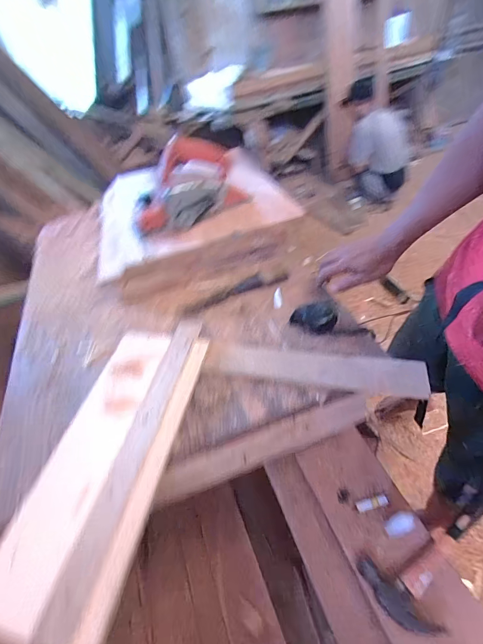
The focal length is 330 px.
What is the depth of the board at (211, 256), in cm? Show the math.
Endpoints: (118, 289), (287, 235)
Physical span ≈ 38.0 cm
Apparent span = √((287 − 118)² + (289 − 235)²) = 177 px
Distance from the camera = focal length × physical span ÷ apparent span = 330 × 38.0 ÷ 177 = 70.8 cm
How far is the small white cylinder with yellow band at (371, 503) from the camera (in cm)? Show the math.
Endpoints: (354, 508), (388, 499)
Physical span ≈ 5.4 cm
Apparent span = √((388 − 354)² + (508 − 499)²) = 35 px
Distance from the camera = focal length × physical span ÷ apparent span = 330 × 5.4 ÷ 35 = 50.9 cm
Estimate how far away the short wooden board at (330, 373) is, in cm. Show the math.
Endpoints: (204, 360), (428, 382)
Physical span ≈ 35.1 cm
Apparent span = √((428 − 204)² + (382 − 360)²) = 225 px
Distance from the camera = focal length × physical span ÷ apparent span = 330 × 35.1 ÷ 225 = 51.5 cm
